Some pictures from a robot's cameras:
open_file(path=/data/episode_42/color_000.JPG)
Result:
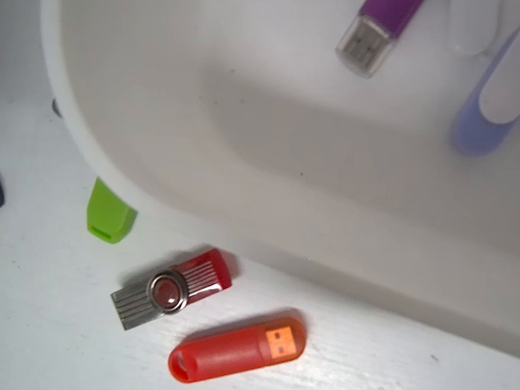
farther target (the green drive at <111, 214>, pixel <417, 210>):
green drive at <111, 214>
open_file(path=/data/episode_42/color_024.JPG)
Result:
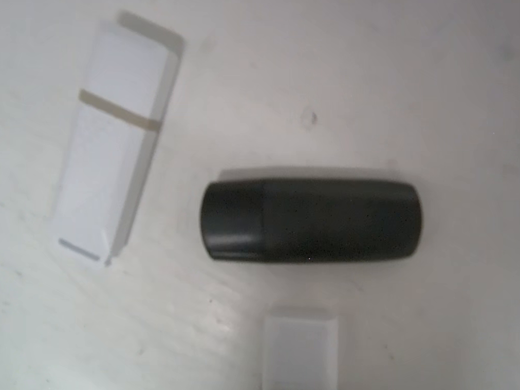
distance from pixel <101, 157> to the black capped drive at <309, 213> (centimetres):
5
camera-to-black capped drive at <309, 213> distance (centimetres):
8
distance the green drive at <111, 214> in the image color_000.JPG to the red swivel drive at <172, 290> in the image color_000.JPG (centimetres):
4
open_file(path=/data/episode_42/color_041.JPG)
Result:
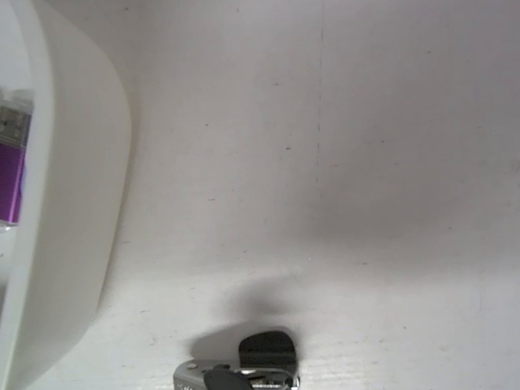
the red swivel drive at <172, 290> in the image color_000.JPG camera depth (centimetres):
15
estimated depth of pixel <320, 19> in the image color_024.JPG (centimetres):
8
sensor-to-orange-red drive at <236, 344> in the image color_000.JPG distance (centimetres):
15
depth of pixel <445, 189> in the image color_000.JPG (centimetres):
13
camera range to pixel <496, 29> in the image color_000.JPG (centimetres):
13
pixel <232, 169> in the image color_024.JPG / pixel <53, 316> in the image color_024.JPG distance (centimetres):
6
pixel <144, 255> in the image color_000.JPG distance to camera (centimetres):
16
